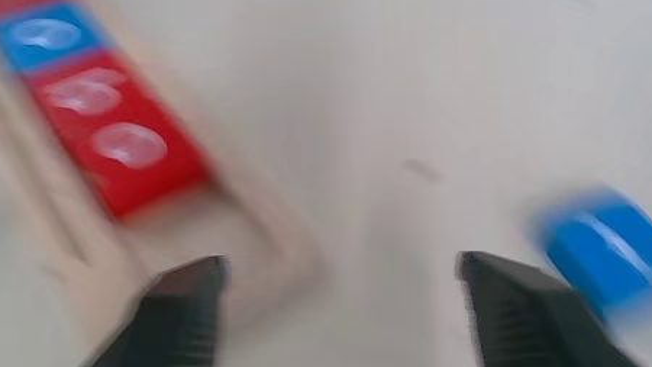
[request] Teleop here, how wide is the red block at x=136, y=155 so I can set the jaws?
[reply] 2.9 cm
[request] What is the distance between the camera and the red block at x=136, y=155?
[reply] 15.5 cm
